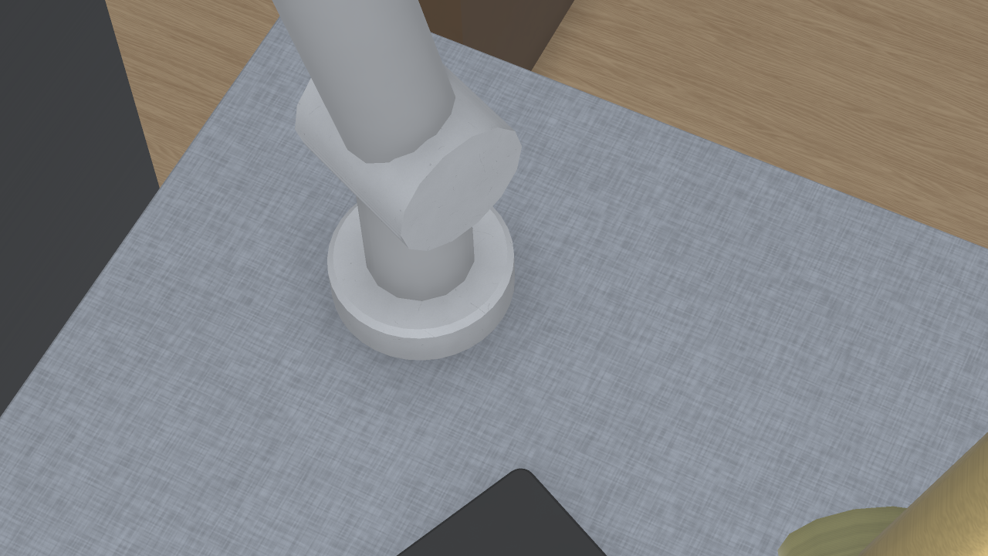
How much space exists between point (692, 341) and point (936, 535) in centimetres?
67.2

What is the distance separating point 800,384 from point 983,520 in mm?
680

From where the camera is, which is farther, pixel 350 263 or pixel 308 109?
pixel 350 263

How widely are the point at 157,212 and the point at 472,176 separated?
27.9 cm

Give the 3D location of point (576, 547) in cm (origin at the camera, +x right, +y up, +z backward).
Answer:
(4.8, -15.5, -121.9)

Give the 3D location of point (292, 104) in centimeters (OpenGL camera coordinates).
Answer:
(-13.3, 11.5, -140.2)

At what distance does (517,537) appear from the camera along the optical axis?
48.14 inches

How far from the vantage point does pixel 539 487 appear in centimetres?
123.9

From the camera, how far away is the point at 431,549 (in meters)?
1.221

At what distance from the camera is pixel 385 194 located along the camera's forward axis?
1152 mm

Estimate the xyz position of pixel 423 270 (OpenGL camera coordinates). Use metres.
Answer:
(-0.042, 0.004, -1.252)

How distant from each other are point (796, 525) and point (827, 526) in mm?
535

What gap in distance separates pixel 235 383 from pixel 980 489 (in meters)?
0.751

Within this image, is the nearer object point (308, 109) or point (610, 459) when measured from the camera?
point (308, 109)

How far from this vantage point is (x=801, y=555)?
2.335 ft

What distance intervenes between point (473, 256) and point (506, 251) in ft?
0.073

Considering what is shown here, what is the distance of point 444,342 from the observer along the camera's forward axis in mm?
1280

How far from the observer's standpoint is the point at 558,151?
137.7cm

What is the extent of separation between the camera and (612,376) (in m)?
1.290

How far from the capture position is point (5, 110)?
61.21 inches
